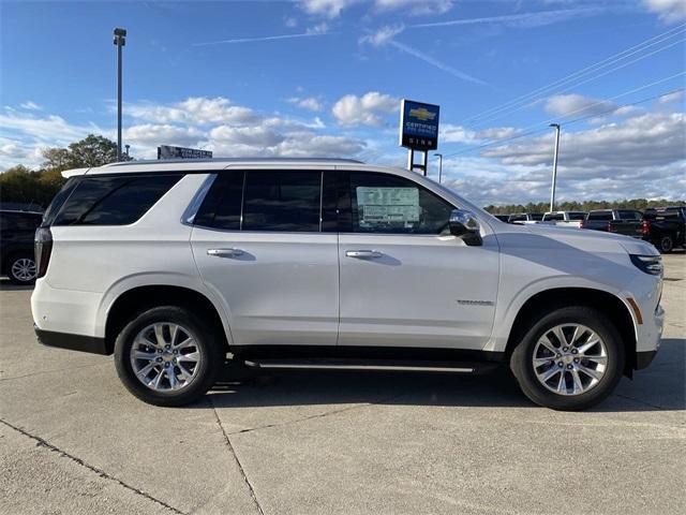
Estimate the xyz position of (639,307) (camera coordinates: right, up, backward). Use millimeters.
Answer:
(2315, -389, -4258)

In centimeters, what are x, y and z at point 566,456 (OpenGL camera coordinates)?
(149, -132, -362)

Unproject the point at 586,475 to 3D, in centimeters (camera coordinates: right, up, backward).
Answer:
(150, -134, -336)

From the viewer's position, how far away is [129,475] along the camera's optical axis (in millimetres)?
3332

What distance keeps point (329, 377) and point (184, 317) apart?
5.39ft

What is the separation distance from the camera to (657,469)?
3.45 meters

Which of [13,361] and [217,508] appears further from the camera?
[13,361]

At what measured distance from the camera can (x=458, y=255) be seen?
14.0 ft

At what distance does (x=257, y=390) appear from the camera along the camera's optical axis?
4.95m

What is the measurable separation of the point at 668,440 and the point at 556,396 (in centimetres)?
80

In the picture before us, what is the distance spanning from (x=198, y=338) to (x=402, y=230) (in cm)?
186

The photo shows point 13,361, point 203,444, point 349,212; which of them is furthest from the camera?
point 13,361

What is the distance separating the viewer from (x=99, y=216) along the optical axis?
4555mm

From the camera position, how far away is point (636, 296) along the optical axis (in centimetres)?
425

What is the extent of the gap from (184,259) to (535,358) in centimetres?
291

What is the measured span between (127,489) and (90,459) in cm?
54

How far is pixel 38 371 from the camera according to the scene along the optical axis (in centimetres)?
548

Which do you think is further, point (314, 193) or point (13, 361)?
point (13, 361)

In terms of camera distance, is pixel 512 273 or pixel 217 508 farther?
pixel 512 273

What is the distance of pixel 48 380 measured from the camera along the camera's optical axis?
17.1 feet

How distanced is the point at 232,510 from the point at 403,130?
20.4 meters

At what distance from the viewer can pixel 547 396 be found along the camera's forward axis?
4371 millimetres

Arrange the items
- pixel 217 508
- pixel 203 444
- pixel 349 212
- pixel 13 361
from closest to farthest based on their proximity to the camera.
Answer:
pixel 217 508 < pixel 203 444 < pixel 349 212 < pixel 13 361
